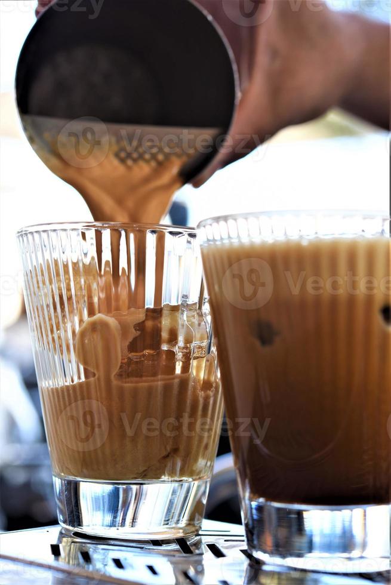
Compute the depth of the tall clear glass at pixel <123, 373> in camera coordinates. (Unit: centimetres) 34.2 cm.
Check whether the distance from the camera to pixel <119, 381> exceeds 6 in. Yes.
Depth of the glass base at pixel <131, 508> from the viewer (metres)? 0.341 m.
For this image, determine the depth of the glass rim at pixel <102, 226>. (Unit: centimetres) 34.6 cm.
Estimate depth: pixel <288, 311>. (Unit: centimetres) 31.3 cm.
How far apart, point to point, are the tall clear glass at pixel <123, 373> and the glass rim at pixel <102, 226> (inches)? 2.0 in.
